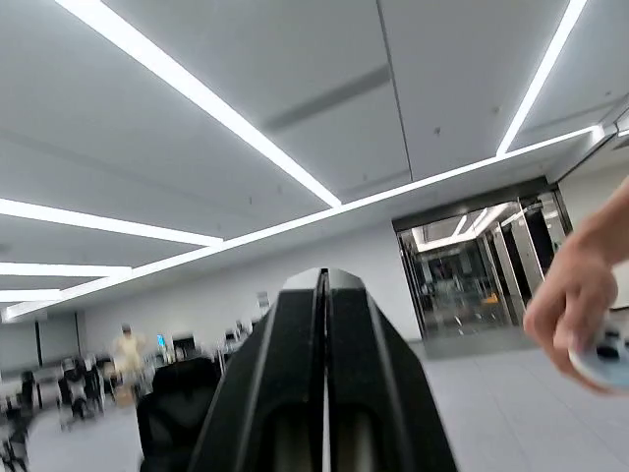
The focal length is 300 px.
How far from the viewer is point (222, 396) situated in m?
0.057

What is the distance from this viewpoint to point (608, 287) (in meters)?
0.207

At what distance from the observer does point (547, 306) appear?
0.241m

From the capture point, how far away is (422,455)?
0.047 meters

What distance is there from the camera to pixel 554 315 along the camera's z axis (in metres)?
0.236

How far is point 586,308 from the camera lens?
0.210m

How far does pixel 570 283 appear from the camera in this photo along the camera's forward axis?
0.727 ft

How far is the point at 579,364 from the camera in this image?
0.204m
